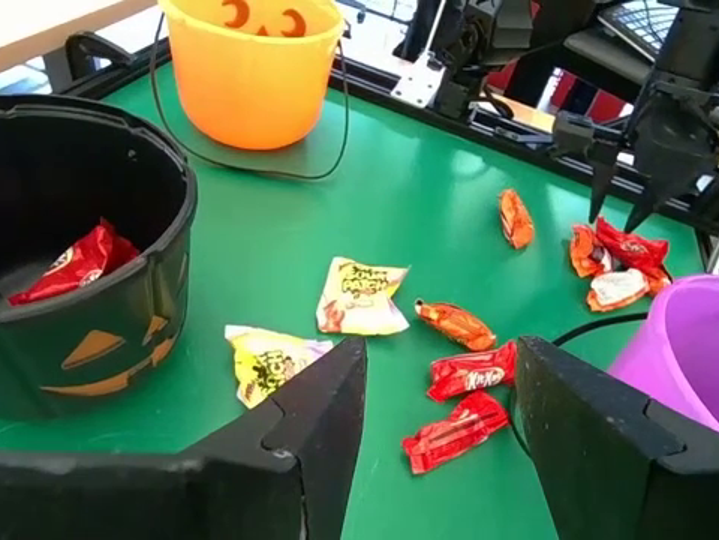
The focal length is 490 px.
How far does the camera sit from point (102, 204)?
35.2cm

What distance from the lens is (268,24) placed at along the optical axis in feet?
1.84

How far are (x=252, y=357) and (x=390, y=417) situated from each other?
107 millimetres

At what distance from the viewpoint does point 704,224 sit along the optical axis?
603mm

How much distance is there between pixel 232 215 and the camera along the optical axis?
0.46 meters

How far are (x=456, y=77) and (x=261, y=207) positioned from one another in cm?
32.0

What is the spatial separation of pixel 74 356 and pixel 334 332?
7.44 inches

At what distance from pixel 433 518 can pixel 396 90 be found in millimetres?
536

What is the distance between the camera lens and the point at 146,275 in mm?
238

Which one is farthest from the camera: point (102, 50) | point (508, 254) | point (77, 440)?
point (102, 50)

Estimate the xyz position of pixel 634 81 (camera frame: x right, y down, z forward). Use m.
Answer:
(0.483, -0.330, 0.829)

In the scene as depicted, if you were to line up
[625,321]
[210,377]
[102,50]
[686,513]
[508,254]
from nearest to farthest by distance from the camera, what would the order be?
[686,513]
[210,377]
[625,321]
[508,254]
[102,50]

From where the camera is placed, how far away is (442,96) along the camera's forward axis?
2.082 feet

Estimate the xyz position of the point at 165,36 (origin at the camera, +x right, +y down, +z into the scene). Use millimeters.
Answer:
(-245, -294, 622)

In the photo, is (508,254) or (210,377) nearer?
(210,377)

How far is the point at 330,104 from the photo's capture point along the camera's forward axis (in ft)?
2.07

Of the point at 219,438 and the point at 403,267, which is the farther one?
the point at 403,267

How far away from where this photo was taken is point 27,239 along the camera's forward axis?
35.2 cm

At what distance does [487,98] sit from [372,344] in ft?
1.42

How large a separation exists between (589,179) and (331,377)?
0.64 meters

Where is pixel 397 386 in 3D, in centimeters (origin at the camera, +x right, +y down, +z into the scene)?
(2.9, 8.9, 36.9)

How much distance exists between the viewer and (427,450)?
326 mm

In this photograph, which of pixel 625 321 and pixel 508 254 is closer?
pixel 625 321
